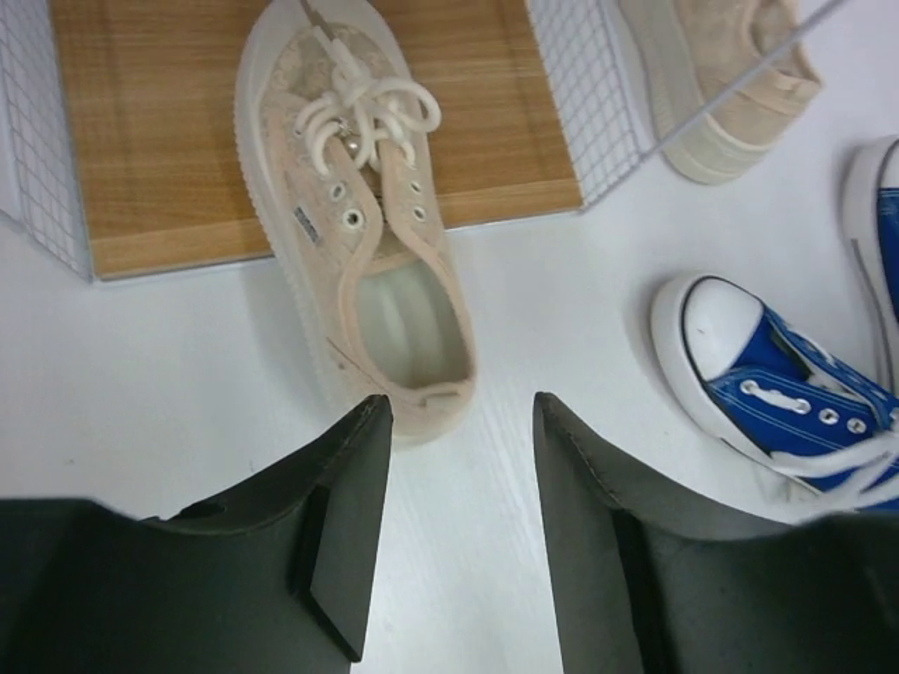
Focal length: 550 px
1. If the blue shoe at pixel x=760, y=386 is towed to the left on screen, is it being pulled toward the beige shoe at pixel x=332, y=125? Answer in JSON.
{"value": "yes"}
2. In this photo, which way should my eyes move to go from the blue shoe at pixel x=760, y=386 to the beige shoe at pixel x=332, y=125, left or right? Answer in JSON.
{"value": "left"}
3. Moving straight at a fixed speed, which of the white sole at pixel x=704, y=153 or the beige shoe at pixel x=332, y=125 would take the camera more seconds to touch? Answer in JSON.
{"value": "the white sole"}
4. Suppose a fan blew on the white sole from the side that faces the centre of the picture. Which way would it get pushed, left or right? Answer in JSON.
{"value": "right"}
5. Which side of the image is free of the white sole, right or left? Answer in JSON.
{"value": "left"}
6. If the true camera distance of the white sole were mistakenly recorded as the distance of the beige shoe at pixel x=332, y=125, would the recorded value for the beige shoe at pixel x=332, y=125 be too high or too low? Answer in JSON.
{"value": "too high"}
